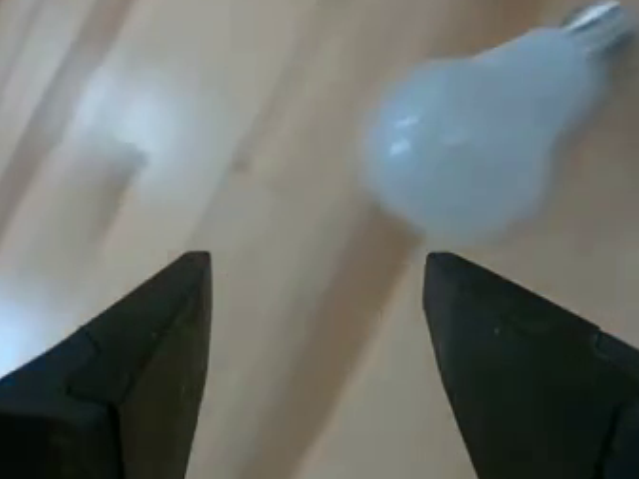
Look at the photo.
Prompt: What offset, measured in the gripper's frame, separates the fingertips from the bulb seen at <476, 116>? In mm, please. Format: JSON Count right and up and forward as positive.
Response: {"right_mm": 52, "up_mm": 9, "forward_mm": 79}

